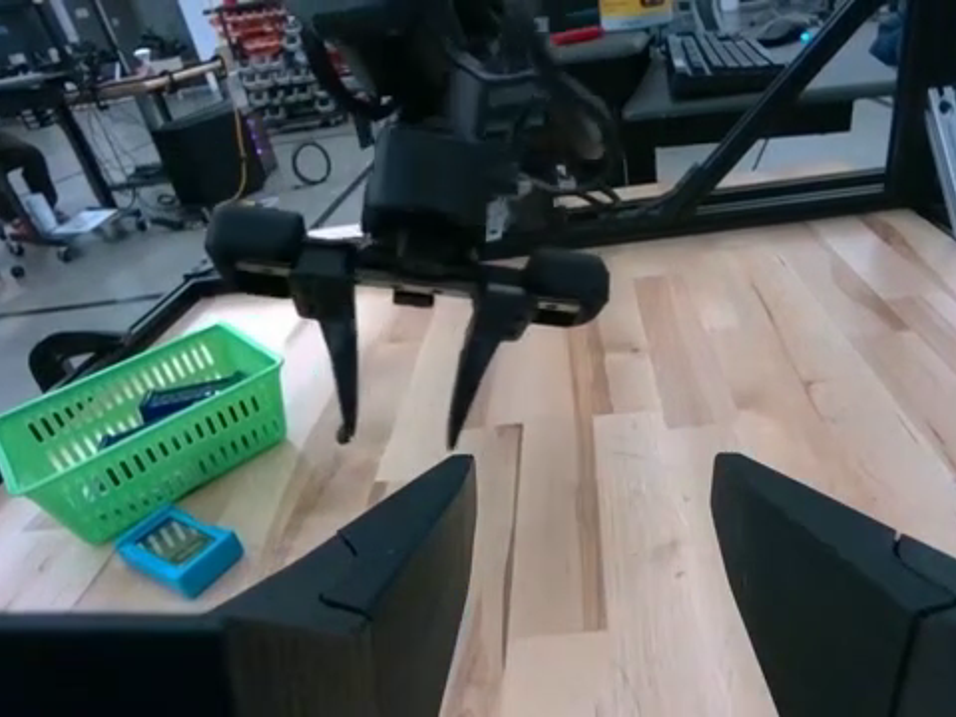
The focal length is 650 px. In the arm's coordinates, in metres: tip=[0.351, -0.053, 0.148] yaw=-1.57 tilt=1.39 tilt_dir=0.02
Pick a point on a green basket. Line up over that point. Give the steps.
Green basket: at (98, 488)
Where the gripper would land: below the image
Offset right in the image ≈ -0.271 m
Offset up in the image ≈ 0.182 m
Image right, in the arm's axes = (cos(yaw), sin(yaw)) = (cos(-1.57), sin(-1.57)) = (0.001, -1.000)
Image up, in the arm's axes = (-sin(yaw), cos(yaw)) = (1.000, 0.001)
Move = offset right × image right + offset up × image up = -0.271 × (0.001, -1.000) + 0.182 × (1.000, 0.001) = (0.182, 0.271) m
Goal = tip + move = (0.351, -0.053) + (0.182, 0.271) = (0.533, 0.218) m
Length of the move = √(0.182² + 0.271²) = 0.326 m
Lined up already (within 0.02 m)? 0.326 ≥ 0.02, so no
